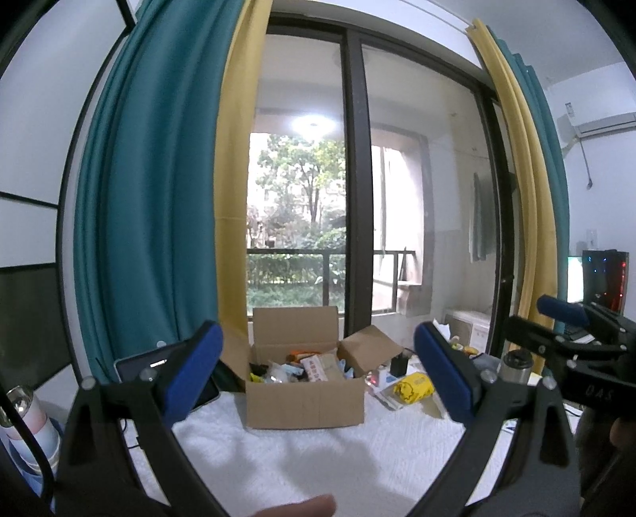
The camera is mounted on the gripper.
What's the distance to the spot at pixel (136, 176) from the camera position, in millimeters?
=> Its depth is about 440 mm.
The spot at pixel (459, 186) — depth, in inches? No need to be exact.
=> 35 in or so.
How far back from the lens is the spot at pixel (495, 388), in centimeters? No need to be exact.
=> The spot at pixel (495, 388) sits about 6 cm away.
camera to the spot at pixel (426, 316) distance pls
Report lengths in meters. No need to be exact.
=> Close to 0.90 m.
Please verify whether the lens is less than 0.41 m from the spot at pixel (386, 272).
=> no
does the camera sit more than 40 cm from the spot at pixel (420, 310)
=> yes
